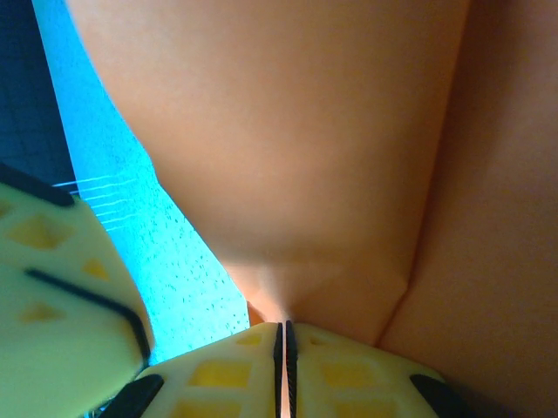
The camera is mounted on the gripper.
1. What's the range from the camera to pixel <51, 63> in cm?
44.5 centimetres.
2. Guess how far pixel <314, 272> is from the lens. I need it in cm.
7.8 centimetres.
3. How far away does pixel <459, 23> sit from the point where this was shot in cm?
4.6 centimetres.
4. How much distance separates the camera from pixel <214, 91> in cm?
6.7 centimetres.
